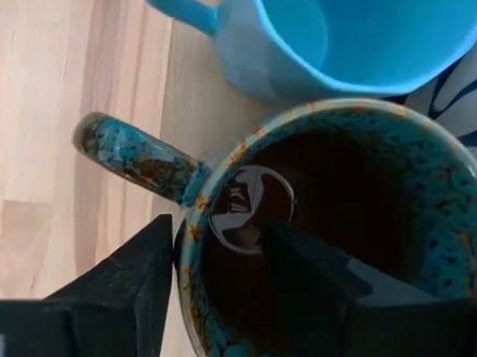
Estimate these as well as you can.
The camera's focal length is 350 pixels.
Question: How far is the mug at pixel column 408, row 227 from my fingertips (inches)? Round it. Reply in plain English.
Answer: The mug at pixel column 408, row 227 is located 3 inches from the end effector's fingertips.

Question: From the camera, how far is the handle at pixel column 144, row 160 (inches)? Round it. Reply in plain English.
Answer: The handle at pixel column 144, row 160 sits 4 inches from the camera.

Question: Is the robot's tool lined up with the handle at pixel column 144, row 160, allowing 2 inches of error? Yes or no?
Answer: Yes.

